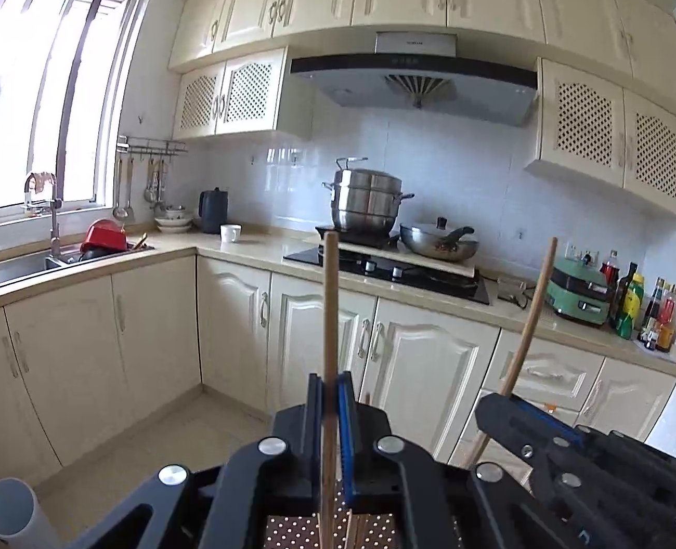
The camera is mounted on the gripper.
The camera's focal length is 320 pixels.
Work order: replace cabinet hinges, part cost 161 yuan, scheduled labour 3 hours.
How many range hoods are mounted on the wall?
There is one range hood.
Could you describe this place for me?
This is a kitchen with cream-coloured cabinets above and below a long beige counter that turns a corner. A sink sits by a bright window on the left, cookware rests around a black stove in the middle, and bottles stand at the right end. A black gripper and some wooden sticks are in the foreground.
Range to the steel steamer pot at pixel x=367, y=199? Answer in a sentence.
The camera is 1.20 meters from the steel steamer pot at pixel x=367, y=199.
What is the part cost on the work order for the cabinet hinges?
161 yuan
How big is the depth gap between the point at x=352, y=132 and the point at x=372, y=386? Tell me briefly.
About 0.43 meters further away.
Taking depth into account, what's the distance between the point at x=150, y=171 and the point at x=173, y=313? Tell me briefly.
Roughly 0.89 meters in a straight line.
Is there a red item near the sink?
Yes, there is a red item at the edge of the sink.
